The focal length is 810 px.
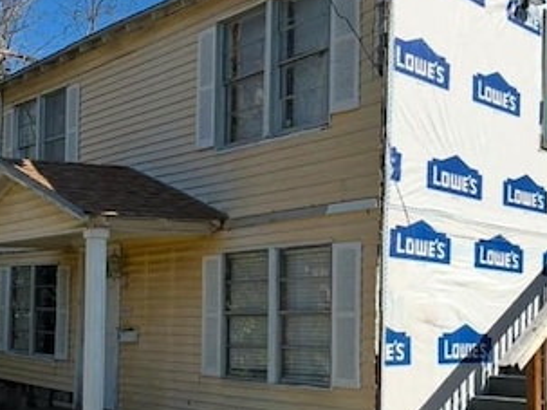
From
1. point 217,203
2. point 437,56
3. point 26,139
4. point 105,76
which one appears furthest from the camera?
point 26,139

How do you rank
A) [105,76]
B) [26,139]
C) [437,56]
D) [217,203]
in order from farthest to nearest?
[26,139], [105,76], [217,203], [437,56]

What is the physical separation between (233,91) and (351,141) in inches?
91.8

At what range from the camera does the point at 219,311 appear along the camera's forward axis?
355 inches

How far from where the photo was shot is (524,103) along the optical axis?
8.58m

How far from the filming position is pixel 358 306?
23.8ft

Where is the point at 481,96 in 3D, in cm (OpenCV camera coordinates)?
(210, -110, 809)

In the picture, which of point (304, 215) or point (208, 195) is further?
point (208, 195)

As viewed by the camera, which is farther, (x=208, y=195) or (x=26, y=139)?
(x=26, y=139)

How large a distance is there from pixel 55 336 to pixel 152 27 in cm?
468

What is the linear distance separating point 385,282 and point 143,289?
4239 mm

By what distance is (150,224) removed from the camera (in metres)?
8.74

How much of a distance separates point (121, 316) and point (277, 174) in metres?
3.49

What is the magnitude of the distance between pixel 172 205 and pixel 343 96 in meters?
2.60

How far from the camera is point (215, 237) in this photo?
30.2ft

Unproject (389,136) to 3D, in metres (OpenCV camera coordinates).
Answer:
(1.04, -0.61, 7.24)

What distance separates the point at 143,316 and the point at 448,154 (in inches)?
183

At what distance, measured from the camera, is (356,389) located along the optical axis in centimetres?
717

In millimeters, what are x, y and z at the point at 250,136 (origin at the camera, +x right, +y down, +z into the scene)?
(-242, -752, 9225)

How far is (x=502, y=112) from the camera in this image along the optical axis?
831 cm

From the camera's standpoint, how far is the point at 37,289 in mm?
12965

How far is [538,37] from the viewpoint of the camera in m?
8.88

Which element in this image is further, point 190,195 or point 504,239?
point 190,195
